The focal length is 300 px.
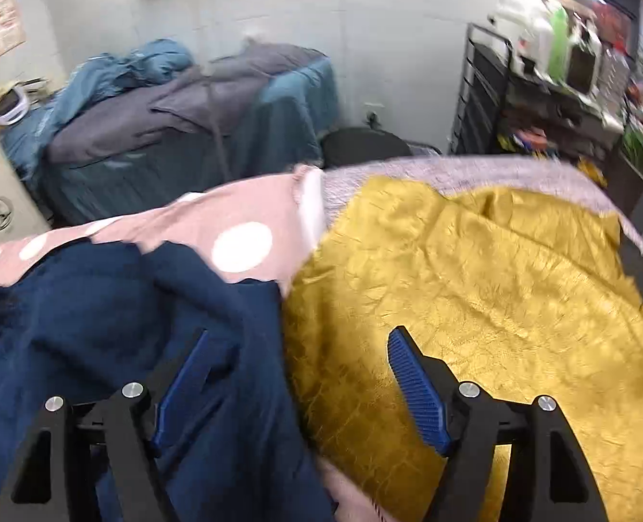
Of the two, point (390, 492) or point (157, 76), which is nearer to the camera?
point (390, 492)

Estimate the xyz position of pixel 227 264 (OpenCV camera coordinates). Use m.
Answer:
(-0.112, 0.004, 0.341)

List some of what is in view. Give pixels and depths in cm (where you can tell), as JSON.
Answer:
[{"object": "black shelf rack", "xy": [541, 109]}, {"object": "trousers", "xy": [98, 340]}, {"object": "mustard yellow cloth", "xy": [493, 326], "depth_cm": 16.3}]

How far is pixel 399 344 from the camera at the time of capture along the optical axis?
0.104 m

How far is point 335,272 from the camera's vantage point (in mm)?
230

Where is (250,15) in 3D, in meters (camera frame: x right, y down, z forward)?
(-0.292, -1.106, 0.966)

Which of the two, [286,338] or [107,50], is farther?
[107,50]

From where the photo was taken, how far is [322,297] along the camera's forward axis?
0.220 meters

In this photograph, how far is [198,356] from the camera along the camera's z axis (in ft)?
0.289

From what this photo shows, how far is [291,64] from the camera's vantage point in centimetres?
78.6

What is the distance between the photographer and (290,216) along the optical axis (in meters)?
0.379

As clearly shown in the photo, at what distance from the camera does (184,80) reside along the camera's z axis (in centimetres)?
70.5

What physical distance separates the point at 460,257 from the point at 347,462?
160mm

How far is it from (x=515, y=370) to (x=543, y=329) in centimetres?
3.4

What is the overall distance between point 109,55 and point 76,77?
1.084ft

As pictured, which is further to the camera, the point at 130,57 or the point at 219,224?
the point at 130,57

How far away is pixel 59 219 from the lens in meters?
1.238

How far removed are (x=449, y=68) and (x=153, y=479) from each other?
1319mm
